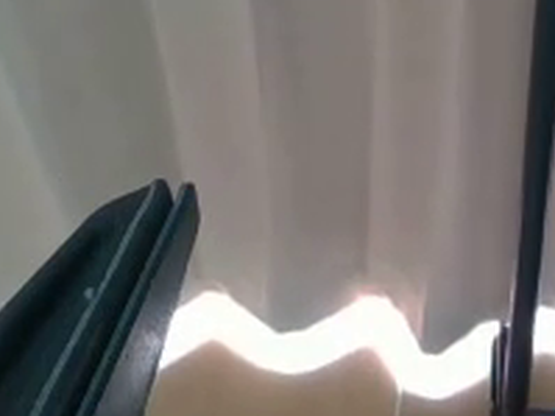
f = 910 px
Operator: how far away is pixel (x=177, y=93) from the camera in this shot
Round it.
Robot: Somewhere near 90 centimetres.
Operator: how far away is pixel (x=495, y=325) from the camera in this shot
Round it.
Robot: Somewhere near 100 centimetres.
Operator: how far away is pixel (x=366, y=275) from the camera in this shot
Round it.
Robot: Somewhere near 102 centimetres.
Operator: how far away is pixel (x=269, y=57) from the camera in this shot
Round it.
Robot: Somewhere near 81 centimetres.
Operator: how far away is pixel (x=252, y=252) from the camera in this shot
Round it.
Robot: Somewhere near 99 centimetres.
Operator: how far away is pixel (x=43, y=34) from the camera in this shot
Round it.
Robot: Somewhere near 87 centimetres.
